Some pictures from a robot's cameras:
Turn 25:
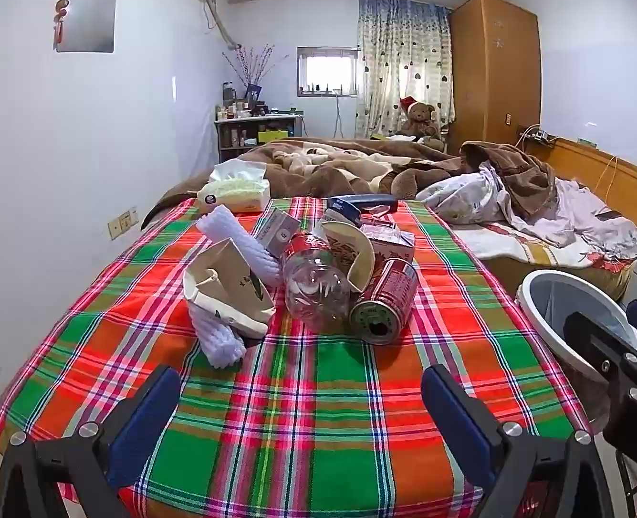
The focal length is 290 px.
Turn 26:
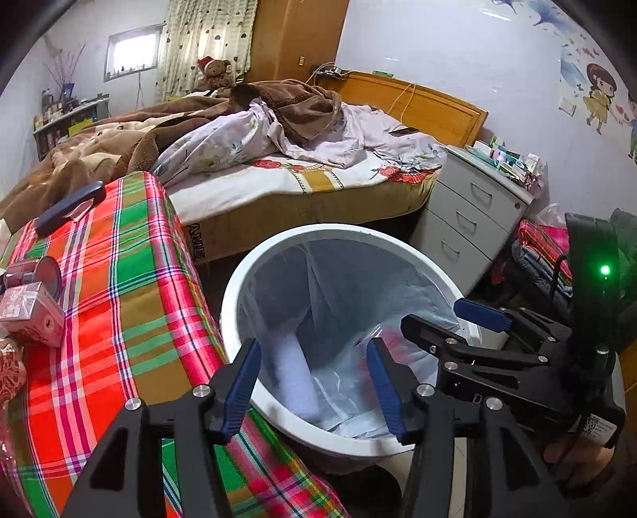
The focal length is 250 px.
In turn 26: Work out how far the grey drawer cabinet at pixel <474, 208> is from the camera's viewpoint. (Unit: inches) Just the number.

30.2

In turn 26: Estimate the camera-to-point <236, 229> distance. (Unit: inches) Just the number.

22.5

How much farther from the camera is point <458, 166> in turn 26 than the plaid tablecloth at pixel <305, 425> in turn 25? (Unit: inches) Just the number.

22.4

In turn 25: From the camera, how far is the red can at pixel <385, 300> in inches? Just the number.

9.6

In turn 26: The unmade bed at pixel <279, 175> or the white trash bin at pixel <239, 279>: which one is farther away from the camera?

unmade bed

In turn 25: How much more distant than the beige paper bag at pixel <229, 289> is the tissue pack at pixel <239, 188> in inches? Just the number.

11.7

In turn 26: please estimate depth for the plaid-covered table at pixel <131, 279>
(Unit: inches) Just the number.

7.3

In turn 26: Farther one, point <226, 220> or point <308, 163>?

point <308, 163>

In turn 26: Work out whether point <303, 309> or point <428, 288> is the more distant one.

point <303, 309>

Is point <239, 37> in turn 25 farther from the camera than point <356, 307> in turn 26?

yes

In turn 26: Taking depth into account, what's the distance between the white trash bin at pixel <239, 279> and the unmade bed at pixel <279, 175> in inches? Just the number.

20.0

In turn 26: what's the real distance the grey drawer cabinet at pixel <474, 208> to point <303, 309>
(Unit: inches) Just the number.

32.4

